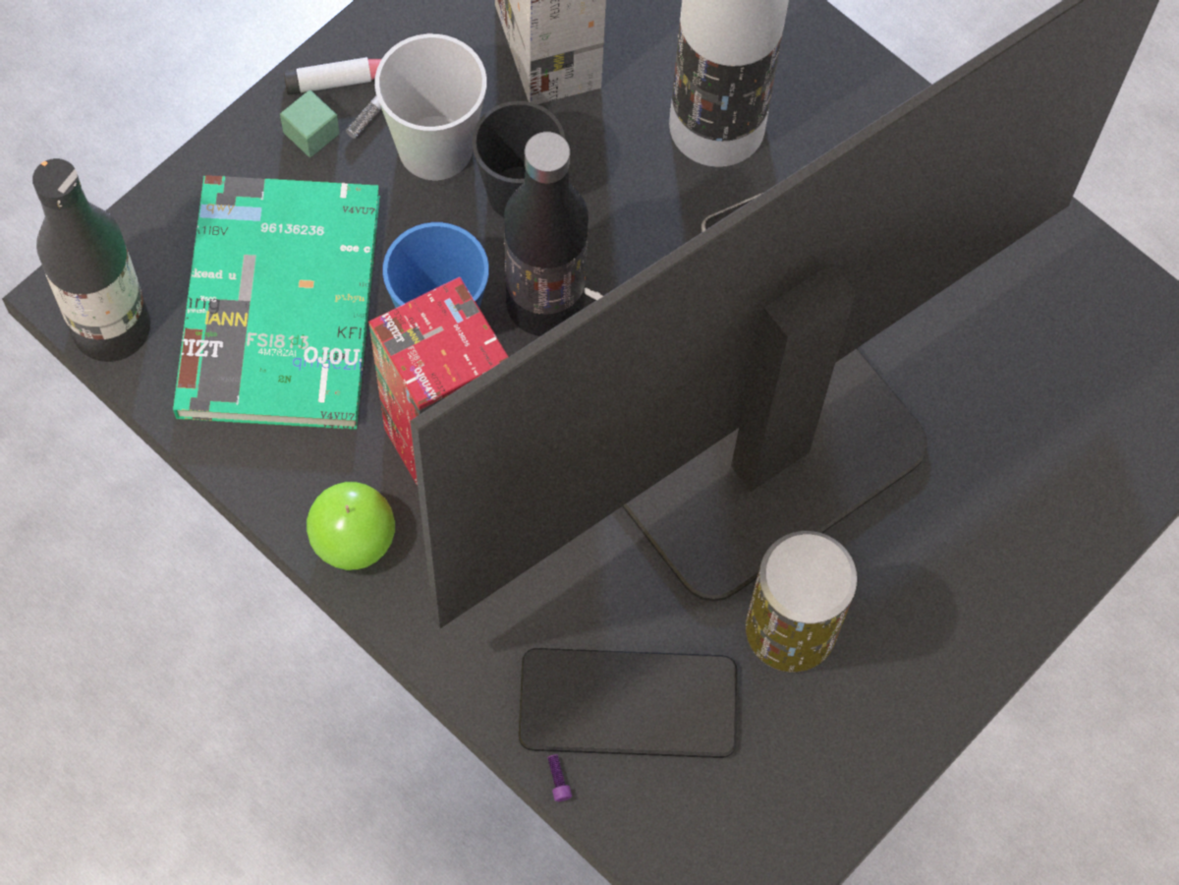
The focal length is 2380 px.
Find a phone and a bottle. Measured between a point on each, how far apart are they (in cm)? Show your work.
Phone: pixel (628, 703), depth ≈ 169.0 cm
Bottle: pixel (545, 240), depth ≈ 167.1 cm
Difference in the image plane ≈ 33.3 cm
Depth difference = 169.0 - 167.1 = 1.9 cm
Straight-line distance = √(difference in the image plane² + depth difference²) = √(33.3² + 1.9²) = 33.4 cm
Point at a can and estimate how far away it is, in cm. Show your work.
Pixel: (800, 601)
Opposite edges: (754, 586), (844, 616)
Apparent size = √((844 - 754)² + (616 - 586)²) = 95 px
Real size ≈ 6.3 cm
Distance = focal length · real size / apparent size = 2380 · 6.3 / 95 = 157.8 cm
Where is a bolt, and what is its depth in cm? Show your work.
Pixel: (558, 780)
Opposite edges: (552, 755), (563, 800)
Apparent size = √((563 - 552)² + (800 - 755)²) = 46 px
Real size ≈ 3.3 cm
Distance = focal length · real size / apparent size = 2380 · 3.3 / 46 = 170.7 cm
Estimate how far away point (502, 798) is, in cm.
257.3
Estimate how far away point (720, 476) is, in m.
1.757
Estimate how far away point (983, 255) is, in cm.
173.7
